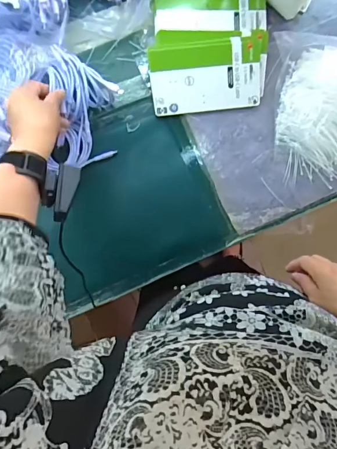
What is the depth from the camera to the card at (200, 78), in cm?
60.7
